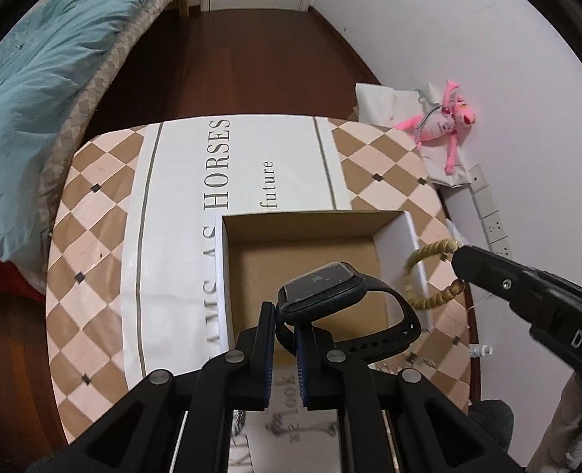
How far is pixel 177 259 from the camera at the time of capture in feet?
0.769

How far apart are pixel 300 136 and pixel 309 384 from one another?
1.028 feet

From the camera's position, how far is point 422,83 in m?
0.754

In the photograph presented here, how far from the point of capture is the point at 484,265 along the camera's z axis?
0.098 metres

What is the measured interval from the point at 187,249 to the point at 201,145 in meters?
0.140

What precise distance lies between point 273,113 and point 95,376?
1012 mm

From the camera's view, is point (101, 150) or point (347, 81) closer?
point (101, 150)

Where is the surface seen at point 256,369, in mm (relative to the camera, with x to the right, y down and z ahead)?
(-11, 44, 72)

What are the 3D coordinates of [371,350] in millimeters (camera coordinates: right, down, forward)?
(41, 57, 110)

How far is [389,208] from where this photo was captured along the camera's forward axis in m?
0.304

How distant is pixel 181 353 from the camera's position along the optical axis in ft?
0.667

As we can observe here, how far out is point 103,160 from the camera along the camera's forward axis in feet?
0.836

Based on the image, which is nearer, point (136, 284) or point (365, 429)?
point (365, 429)

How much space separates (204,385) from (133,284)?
211mm

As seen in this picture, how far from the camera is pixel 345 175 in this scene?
0.308 meters

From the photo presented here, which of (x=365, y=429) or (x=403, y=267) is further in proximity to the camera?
(x=403, y=267)

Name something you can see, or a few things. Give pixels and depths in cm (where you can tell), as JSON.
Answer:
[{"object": "teal blanket", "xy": [21, 85]}, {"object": "black smartwatch", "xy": [322, 288], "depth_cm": 10.5}, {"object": "checkered cloth", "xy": [92, 220], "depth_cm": 22.6}, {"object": "open cardboard box", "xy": [304, 229], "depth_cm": 23.9}, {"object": "bracelet", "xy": [427, 253]}, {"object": "white printed runner", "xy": [265, 165], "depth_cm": 29.1}]

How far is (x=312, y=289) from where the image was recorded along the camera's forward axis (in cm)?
10.7
